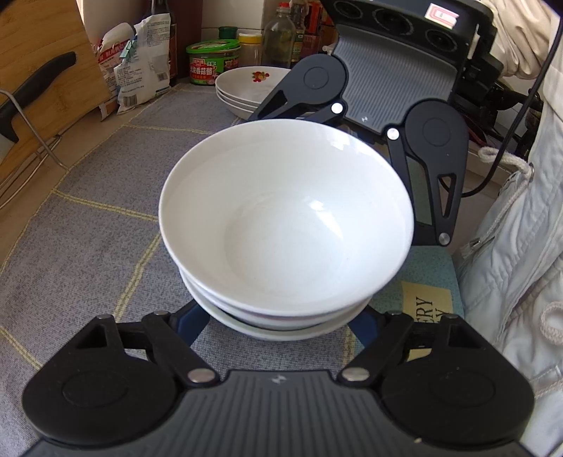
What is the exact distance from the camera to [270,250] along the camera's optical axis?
0.446ft

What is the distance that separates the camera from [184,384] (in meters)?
0.06

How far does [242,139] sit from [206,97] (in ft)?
1.04

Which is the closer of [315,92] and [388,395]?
[388,395]

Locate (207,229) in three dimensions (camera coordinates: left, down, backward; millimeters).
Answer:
(35, -4, -125)

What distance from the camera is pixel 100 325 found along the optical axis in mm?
77

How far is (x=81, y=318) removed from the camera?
5.51 inches

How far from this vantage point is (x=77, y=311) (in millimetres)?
142

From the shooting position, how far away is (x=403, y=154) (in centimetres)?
13.5

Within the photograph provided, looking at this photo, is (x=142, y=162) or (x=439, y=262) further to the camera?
(x=142, y=162)

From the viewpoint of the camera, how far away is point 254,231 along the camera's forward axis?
142 mm

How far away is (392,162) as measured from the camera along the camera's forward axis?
139 mm

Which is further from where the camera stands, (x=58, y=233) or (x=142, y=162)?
(x=142, y=162)

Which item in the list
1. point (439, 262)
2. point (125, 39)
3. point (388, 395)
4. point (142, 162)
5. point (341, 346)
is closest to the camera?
point (388, 395)

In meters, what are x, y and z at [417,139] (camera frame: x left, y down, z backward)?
(-0.080, -0.056, -0.130)

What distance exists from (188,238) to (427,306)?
0.598 ft

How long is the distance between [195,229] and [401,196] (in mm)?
93

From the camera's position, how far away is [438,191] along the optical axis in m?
0.13

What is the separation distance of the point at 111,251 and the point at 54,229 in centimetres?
8.1

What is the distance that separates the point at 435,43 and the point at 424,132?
5.5 centimetres

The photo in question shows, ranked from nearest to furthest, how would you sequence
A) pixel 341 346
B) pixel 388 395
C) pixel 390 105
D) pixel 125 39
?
pixel 388 395 < pixel 390 105 < pixel 341 346 < pixel 125 39

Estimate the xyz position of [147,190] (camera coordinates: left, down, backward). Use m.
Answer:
(0.126, -0.044, -0.227)

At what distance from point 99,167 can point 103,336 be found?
0.25 metres
